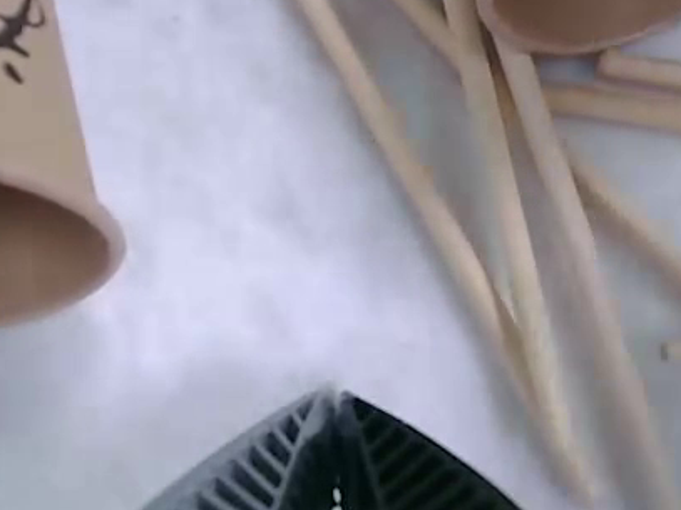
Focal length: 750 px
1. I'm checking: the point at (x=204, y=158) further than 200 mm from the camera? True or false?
False.
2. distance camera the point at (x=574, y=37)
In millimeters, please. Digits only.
131
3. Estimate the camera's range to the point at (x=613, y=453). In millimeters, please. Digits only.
129
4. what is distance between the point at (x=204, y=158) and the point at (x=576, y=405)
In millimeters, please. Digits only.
83
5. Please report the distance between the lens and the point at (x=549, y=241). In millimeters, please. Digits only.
137
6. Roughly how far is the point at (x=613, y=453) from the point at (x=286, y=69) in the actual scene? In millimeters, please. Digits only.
94
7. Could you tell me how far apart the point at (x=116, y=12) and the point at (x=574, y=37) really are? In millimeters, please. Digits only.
89
